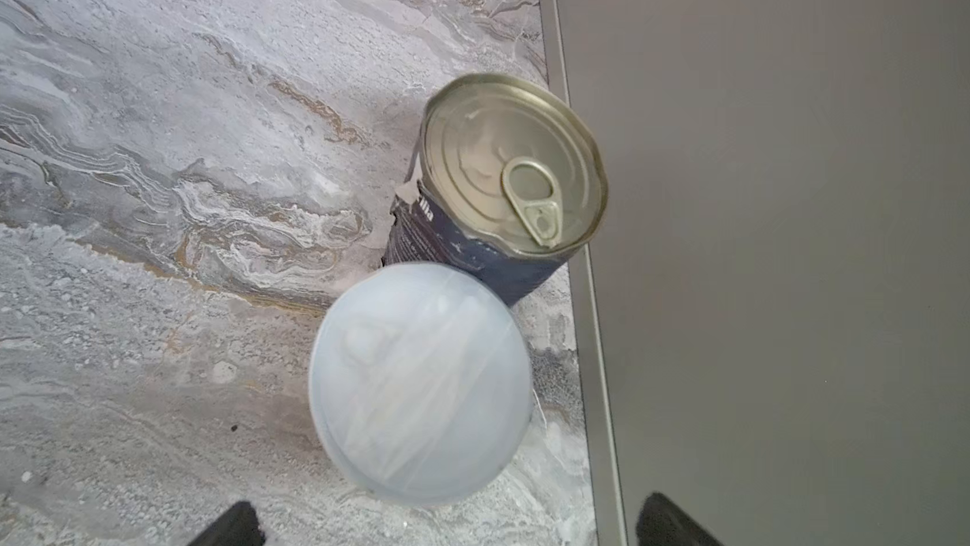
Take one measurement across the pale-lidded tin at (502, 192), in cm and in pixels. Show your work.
Physical size ~ 7.7 cm
Endpoints: (474, 275), (538, 87)
Apparent size = sqrt((538 - 474)**2 + (275 - 87)**2) = 199 px
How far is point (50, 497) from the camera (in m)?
0.156
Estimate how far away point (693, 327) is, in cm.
17.2
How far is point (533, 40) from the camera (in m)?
0.336
